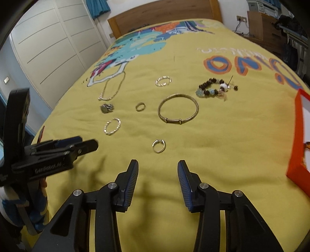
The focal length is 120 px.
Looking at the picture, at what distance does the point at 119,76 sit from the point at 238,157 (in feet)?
1.354

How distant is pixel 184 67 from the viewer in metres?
0.272

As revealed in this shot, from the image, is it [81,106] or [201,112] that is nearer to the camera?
[201,112]

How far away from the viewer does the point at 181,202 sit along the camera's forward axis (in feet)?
0.377

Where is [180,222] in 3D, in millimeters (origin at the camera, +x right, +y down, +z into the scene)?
(24, 98, 100)

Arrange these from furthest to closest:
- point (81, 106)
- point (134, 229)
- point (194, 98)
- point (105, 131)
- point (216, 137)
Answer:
point (81, 106), point (105, 131), point (194, 98), point (216, 137), point (134, 229)

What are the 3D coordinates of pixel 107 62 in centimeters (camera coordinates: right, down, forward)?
(-30.9, -42.1, 59.0)

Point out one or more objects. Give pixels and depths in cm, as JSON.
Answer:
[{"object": "yellow bed", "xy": [222, 155], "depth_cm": 13.2}]

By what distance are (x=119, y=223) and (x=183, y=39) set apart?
79.1 cm

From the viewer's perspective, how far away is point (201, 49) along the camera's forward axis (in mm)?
337

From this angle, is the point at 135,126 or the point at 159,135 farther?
the point at 135,126

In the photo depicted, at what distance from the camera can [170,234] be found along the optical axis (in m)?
0.093

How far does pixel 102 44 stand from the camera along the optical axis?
1.394m

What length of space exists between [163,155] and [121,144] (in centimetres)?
7.6

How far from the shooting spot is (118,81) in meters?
0.344

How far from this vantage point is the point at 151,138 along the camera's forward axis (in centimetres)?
17.9

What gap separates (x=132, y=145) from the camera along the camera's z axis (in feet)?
0.598

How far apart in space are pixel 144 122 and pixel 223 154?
133 mm
